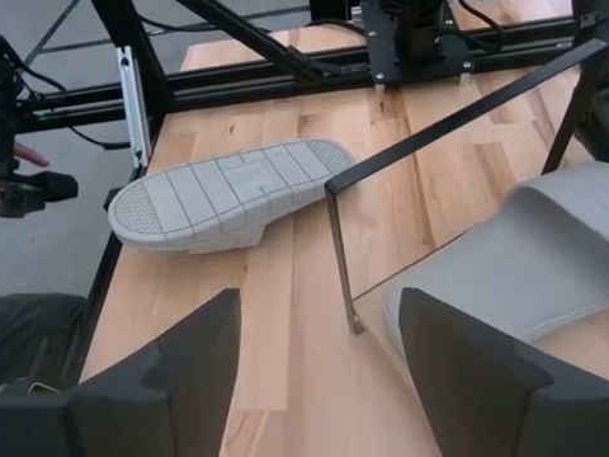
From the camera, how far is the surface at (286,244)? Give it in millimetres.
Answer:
Roughly 423 mm
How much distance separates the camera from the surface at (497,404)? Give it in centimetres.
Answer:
Roughly 6.8 cm
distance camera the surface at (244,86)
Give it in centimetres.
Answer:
Roughly 58.4 cm
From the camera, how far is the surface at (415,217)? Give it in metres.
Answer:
Roughly 0.419 m
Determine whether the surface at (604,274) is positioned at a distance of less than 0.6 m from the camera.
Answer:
Yes
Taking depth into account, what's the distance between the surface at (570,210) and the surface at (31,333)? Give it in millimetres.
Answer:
Roughly 746 mm
